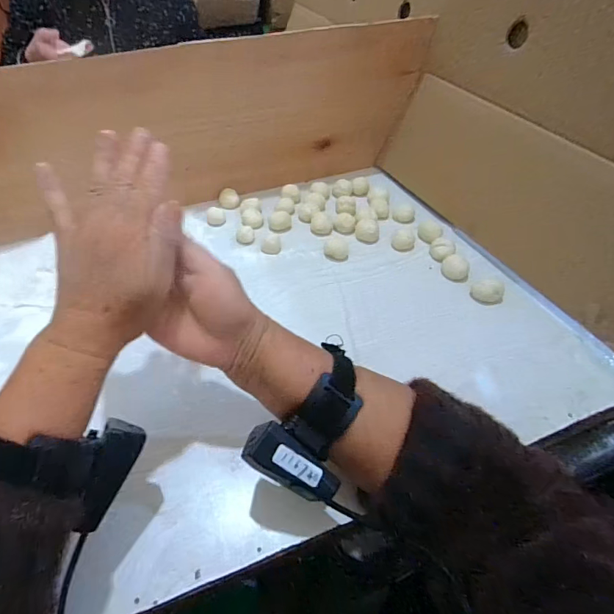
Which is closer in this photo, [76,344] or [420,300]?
[76,344]

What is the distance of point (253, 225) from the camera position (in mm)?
580

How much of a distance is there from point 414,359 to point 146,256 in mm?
311

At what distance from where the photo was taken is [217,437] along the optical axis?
0.39 metres

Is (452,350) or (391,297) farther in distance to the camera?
(391,297)

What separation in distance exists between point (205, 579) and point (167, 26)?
1.12 m

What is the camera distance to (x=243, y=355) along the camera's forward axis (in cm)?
31.6

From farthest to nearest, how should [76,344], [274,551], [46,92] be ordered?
[46,92] > [274,551] > [76,344]

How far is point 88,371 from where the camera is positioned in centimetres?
26.5

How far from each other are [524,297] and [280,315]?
293 mm

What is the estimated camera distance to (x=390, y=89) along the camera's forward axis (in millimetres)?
582

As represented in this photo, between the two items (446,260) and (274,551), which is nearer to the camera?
(274,551)

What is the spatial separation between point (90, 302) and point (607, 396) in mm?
480

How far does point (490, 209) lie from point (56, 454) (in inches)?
23.05

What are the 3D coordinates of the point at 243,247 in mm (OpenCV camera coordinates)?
(-89, -84, 555)

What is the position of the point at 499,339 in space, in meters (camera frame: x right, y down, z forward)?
(0.210, 0.033, 0.484)

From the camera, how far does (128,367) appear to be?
41.9cm

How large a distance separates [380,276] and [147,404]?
316 millimetres

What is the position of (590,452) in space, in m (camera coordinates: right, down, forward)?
(0.283, 0.144, 0.462)

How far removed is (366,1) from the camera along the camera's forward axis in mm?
668

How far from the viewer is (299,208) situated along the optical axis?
62.0cm

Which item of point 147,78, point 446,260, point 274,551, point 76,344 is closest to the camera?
point 76,344

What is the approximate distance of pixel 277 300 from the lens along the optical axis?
1.634ft
